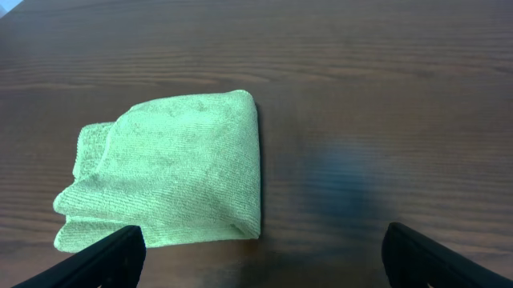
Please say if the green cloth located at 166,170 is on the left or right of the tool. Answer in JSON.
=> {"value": "left"}
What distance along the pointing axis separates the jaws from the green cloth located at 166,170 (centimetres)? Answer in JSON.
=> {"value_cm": 9.2}
